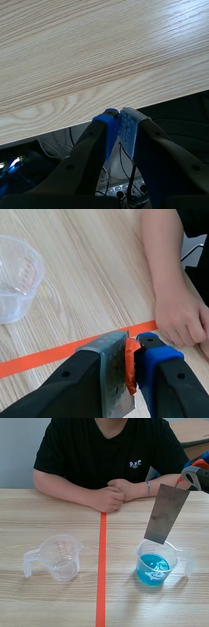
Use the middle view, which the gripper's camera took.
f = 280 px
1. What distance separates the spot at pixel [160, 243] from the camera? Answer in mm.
around 563 millimetres
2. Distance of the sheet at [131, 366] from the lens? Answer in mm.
around 122 millimetres
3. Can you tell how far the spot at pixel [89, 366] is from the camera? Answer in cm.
around 9.6 centimetres
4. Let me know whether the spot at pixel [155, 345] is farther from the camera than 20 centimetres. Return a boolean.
false
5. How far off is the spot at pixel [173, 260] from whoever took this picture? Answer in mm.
around 546 millimetres
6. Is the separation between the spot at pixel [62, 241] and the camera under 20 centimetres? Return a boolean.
false
